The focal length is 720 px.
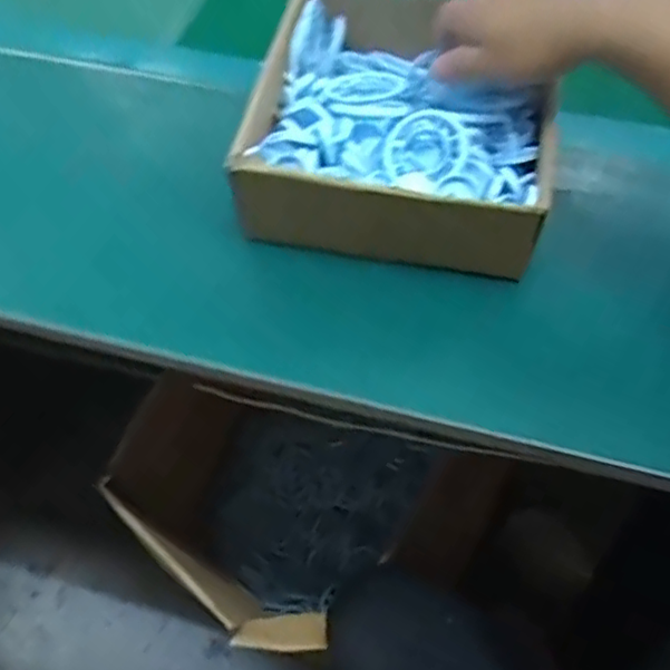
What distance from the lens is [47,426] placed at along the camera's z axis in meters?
1.040

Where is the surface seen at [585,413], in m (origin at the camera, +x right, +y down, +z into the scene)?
(0.185, 0.058, 0.528)

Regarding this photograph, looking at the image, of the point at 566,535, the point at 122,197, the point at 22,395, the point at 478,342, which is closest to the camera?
the point at 478,342

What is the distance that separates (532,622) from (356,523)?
273 mm

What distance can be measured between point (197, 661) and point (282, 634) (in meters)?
0.440

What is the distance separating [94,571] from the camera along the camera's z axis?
1111mm

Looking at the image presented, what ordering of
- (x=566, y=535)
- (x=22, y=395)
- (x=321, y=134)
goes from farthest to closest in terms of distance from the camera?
(x=22, y=395) > (x=566, y=535) > (x=321, y=134)

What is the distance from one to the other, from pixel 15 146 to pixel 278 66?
288 mm

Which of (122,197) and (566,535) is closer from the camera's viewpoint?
(122,197)

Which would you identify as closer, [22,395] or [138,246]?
[138,246]

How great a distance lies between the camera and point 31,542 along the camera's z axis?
3.653ft

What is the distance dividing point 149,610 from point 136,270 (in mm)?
651

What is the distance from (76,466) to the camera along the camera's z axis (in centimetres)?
105.9

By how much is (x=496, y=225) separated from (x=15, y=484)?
91.0 cm

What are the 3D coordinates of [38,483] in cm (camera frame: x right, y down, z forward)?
(-44.9, 22.5, 107.3)

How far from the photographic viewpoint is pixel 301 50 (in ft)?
1.781

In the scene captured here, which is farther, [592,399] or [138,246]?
[138,246]

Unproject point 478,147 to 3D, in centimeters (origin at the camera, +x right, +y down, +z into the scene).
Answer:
(9.7, -12.6, 48.7)

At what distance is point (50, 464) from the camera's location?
1061 millimetres

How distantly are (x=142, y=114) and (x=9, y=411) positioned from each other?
0.602 m

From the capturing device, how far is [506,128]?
0.509 meters

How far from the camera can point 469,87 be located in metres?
0.504

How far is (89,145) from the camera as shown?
0.639 metres
